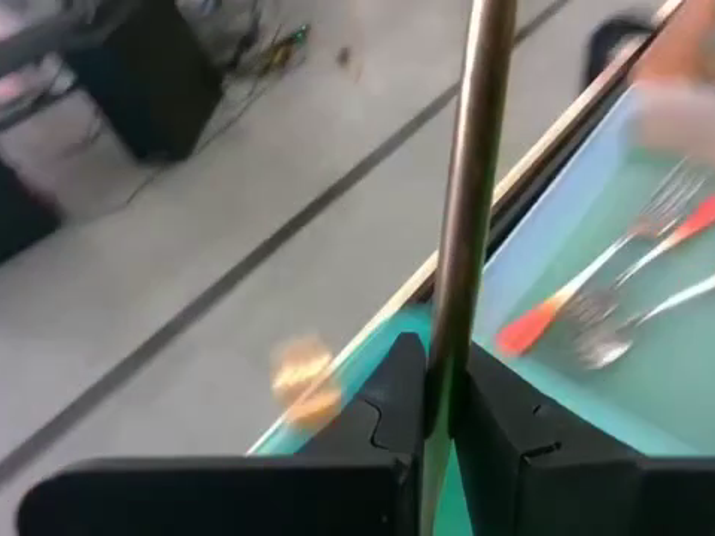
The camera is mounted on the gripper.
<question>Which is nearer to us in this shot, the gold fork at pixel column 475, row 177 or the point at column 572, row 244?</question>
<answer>The gold fork at pixel column 475, row 177</answer>
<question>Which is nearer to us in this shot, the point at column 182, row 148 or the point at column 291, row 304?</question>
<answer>The point at column 291, row 304</answer>
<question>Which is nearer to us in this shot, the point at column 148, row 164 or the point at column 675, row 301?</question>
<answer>The point at column 675, row 301</answer>
